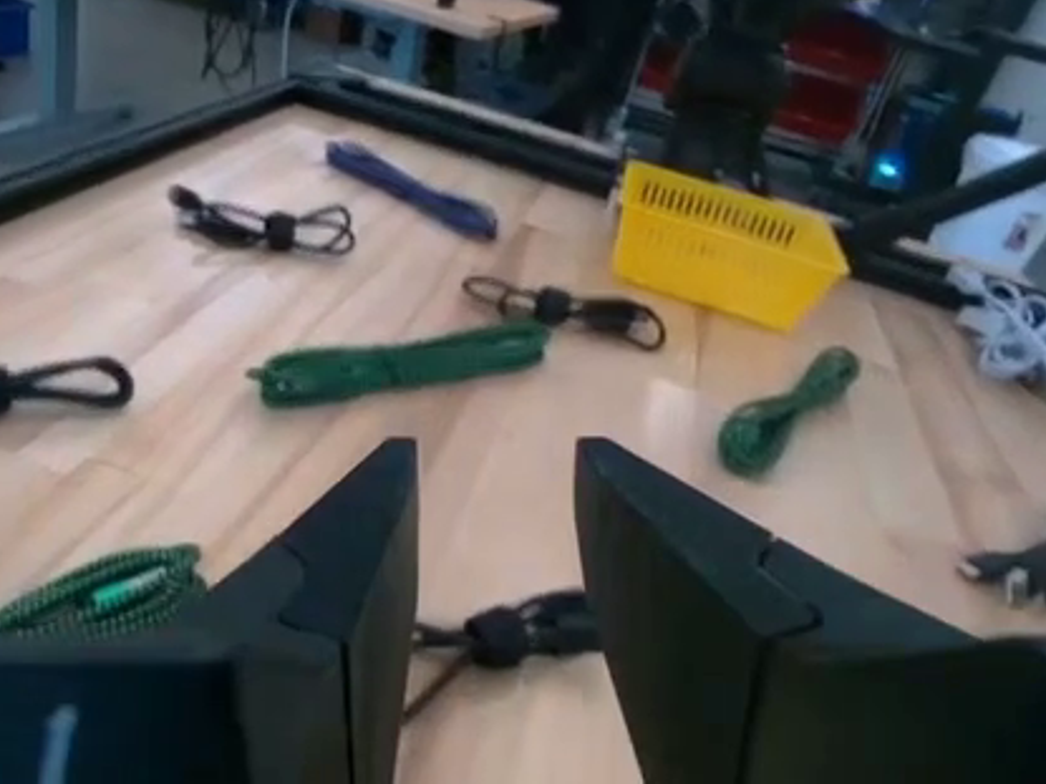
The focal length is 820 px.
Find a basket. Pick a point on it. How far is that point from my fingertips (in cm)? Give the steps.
Where the fingertips would meet: at (503, 480), depth ≈ 11.0 cm
Basket: at (719, 245), depth ≈ 53.4 cm
Forward = object depth - fingertip depth = 53.4 - 11.0 = 42.4 cm
Right of the fingertips ≈ 18.1 cm
Down from the fingertips ≈ -7.9 cm
Straight-line distance = sqrt(forward^2 + right^2 + down^2) = sqrt(42.4^2 + 18.1^2 + (-7.9)^2) = 46.8 cm
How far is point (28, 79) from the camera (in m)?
3.258
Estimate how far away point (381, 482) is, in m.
0.090
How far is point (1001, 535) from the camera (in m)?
0.402
